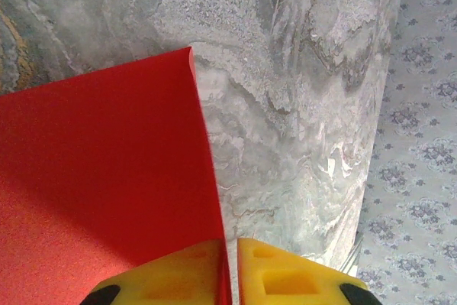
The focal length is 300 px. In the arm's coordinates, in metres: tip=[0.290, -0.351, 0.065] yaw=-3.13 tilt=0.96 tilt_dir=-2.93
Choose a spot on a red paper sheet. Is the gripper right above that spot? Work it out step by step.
Red paper sheet: at (95, 180)
Going straight down, the gripper lands at: (134, 211)
Offset right in the picture ≈ -0.014 m
Offset up in the picture ≈ 0.018 m
Picture right, in the arm's axes = (cos(yaw), sin(yaw)) = (cos(-3.13), sin(-3.13)) = (-1.000, -0.012)
Picture up, in the arm's axes = (-sin(yaw), cos(yaw)) = (0.012, -1.000)
Move = offset right × picture right + offset up × picture up = -0.014 × (-1.000, -0.012) + 0.018 × (0.012, -1.000) = (0.014, -0.018) m
Goal = tip + move = (0.290, -0.351) + (0.014, -0.018) = (0.304, -0.369) m
Length of the move = √(0.014² + (-0.018)²) = 0.023 m
Lined up (within 0.02 m)? 0.023 ≥ 0.02, so no
